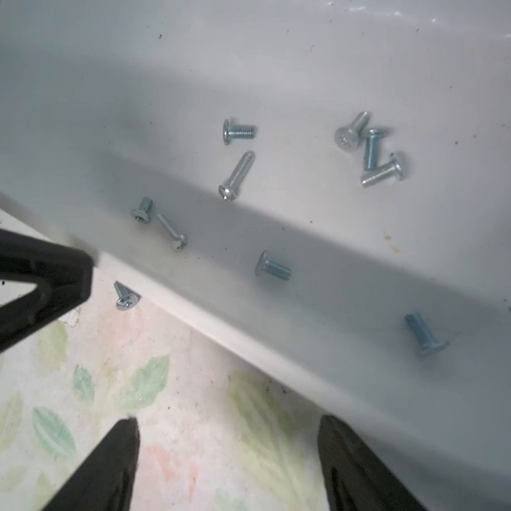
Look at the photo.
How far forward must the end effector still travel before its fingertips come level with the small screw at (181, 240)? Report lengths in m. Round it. Close to 0.07 m.
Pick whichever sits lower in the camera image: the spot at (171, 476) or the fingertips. In the camera image, the spot at (171, 476) appears lower than the fingertips.
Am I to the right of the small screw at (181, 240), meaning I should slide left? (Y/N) Y
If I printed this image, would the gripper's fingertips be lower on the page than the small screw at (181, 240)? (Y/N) Y.
